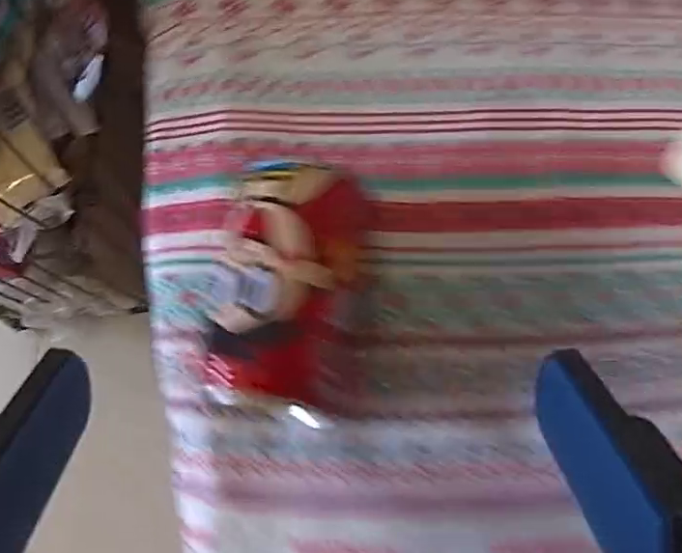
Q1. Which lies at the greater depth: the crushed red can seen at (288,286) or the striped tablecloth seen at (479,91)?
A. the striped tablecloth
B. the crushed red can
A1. A.

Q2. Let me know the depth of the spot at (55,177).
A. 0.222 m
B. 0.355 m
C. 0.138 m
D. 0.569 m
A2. B.

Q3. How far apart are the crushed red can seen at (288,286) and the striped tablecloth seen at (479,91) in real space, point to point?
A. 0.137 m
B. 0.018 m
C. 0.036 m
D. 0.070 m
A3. A.

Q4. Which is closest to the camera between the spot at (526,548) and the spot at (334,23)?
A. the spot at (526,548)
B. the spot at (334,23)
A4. A.

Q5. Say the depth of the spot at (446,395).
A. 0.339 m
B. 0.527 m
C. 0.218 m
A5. C.

